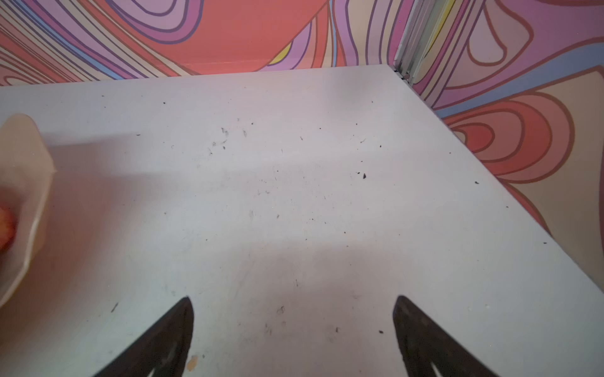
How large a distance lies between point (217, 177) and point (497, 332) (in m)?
0.264

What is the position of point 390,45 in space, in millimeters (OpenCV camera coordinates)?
(199, -265, 419)

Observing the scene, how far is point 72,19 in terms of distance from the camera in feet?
1.063

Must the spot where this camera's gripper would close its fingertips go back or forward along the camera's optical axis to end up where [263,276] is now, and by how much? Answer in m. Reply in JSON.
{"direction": "forward", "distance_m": 0.077}

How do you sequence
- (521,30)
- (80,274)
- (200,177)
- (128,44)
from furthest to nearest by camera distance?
(128,44) → (521,30) → (200,177) → (80,274)

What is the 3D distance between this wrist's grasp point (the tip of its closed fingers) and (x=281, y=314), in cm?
7.1

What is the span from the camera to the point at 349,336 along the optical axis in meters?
0.148

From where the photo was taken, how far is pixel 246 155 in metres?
0.253

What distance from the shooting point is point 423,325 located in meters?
0.074

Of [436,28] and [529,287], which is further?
[436,28]

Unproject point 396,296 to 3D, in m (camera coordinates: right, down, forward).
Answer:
(0.082, 0.079, 0.164)

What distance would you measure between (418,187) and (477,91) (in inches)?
8.50

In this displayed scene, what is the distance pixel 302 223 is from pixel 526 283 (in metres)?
0.187

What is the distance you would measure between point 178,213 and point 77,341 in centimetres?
10.3

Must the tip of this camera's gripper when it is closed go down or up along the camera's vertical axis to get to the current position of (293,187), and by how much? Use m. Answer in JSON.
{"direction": "up", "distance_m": 0.051}

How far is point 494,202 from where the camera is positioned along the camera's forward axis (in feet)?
0.715

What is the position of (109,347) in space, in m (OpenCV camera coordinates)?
(-0.121, 0.100, 0.141)

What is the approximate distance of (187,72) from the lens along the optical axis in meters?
0.397

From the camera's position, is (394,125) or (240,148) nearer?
(240,148)

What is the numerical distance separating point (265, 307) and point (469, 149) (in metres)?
0.383

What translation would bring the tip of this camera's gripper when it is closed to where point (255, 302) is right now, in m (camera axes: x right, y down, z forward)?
(-0.025, 0.031, 0.065)

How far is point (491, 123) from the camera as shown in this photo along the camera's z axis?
0.302 m

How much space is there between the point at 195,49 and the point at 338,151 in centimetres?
31.8

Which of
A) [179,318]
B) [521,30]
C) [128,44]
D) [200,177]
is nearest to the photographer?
[179,318]

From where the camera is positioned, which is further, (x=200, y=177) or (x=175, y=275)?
(x=200, y=177)

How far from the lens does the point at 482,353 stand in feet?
0.470

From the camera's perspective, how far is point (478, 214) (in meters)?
0.209
